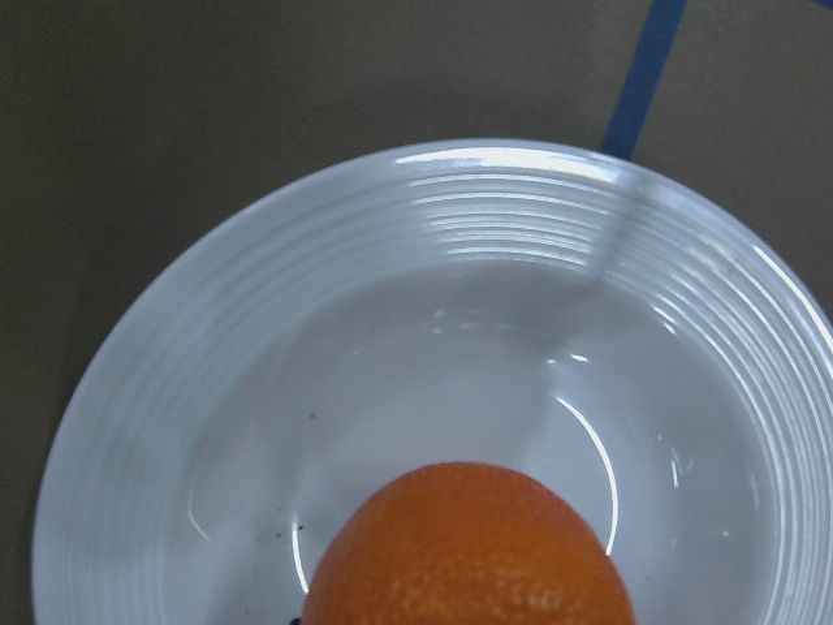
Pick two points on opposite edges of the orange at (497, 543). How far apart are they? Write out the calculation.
Actual span: about 5.7 cm
Edge pixels: (331, 543), (599, 543)
Apparent span = 599 - 331 = 268 px
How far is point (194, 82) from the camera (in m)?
0.162
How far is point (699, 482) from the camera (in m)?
0.169
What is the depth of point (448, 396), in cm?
17.2
